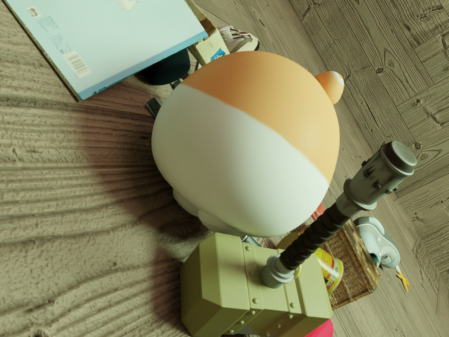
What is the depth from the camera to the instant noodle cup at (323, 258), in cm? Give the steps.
Edges: (284, 236), (339, 284)
Real size across the line of sight ≈ 14.0 cm
Size in the image = √((339 - 284)² + (284 - 236)²) = 73 px
Focal length ≈ 430 px
Depth = focal length × real size / size in the image = 430 × 14.0 / 73 = 82.5 cm
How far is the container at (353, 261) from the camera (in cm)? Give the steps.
Edges: (332, 236), (360, 298)
Real size across the line of sight ≈ 15.3 cm
Size in the image = √((360 - 332)² + (298 - 236)²) = 68 px
Depth = focal length × real size / size in the image = 430 × 15.3 / 68 = 96.8 cm
